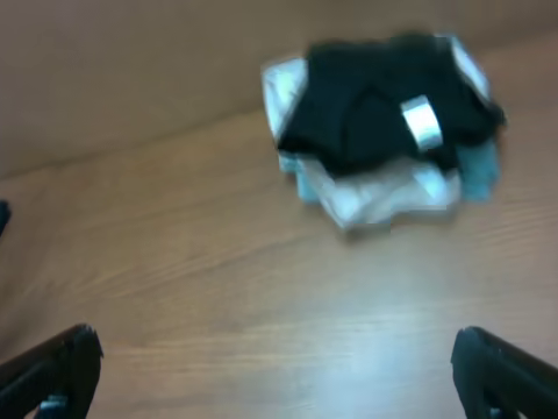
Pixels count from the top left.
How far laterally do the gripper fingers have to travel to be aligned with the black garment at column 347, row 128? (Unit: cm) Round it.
right 7
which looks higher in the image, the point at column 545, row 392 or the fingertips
the fingertips
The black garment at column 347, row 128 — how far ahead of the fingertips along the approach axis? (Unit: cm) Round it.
34
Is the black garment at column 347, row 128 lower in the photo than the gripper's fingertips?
no
